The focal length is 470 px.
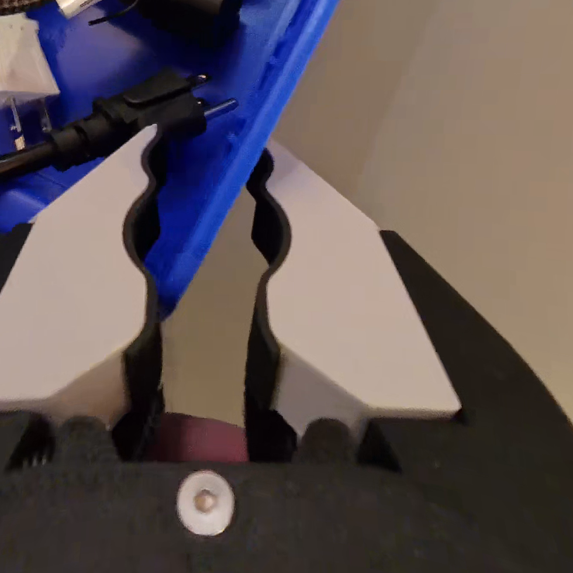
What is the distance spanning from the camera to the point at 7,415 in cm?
6.1

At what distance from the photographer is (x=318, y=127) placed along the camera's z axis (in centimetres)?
19.2

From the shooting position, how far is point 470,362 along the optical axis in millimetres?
79

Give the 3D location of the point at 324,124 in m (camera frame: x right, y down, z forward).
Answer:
(0.015, -0.070, 0.192)

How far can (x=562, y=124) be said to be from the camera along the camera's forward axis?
20.5 cm

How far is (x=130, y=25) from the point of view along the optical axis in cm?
16.9

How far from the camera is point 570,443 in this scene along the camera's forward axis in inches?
2.85

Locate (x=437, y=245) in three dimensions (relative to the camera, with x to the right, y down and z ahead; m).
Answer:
(0.057, -0.020, 0.203)

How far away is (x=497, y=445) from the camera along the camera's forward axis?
7.1cm

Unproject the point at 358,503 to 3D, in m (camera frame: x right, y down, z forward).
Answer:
(0.006, 0.021, 0.058)

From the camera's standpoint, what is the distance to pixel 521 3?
0.648ft

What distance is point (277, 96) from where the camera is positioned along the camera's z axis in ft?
0.329
